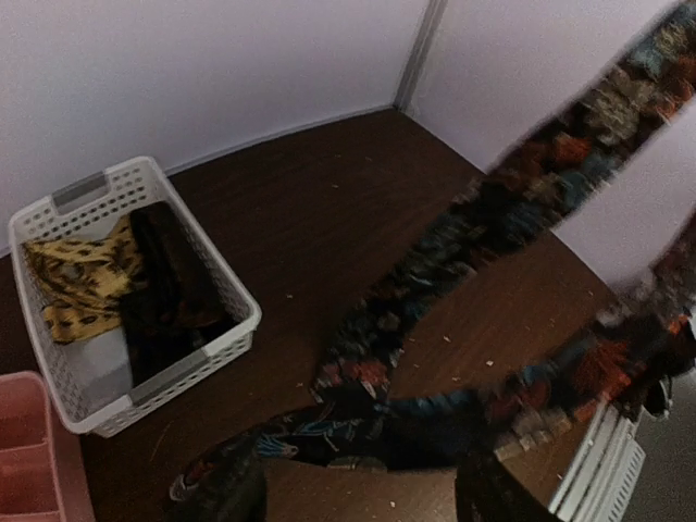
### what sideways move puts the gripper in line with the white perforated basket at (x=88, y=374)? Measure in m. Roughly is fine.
0.29 m left

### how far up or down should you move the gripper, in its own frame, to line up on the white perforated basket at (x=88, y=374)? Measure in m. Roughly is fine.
0.14 m down

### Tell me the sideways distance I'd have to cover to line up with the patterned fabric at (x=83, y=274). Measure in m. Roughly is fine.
0.32 m left

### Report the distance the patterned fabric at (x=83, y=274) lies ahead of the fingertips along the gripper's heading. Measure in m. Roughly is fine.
Roughly 0.24 m

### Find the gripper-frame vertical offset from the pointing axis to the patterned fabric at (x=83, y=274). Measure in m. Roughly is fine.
0.06 m down

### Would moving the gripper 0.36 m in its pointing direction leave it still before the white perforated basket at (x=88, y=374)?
No

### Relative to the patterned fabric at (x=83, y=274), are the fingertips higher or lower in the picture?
Lower

